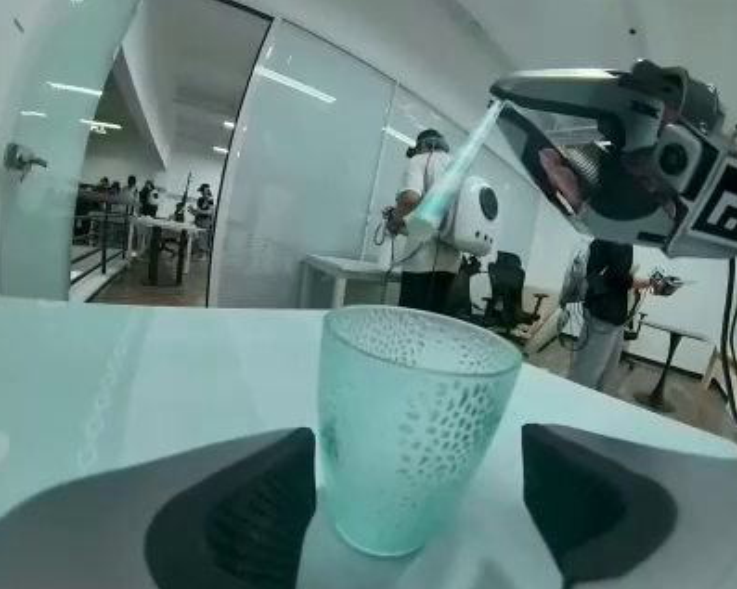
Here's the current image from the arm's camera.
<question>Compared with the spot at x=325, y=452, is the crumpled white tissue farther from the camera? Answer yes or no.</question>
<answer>not found</answer>
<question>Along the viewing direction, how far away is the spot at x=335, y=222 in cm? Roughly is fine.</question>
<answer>205 centimeters</answer>
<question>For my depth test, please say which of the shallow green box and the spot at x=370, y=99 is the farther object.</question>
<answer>not in this picture</answer>
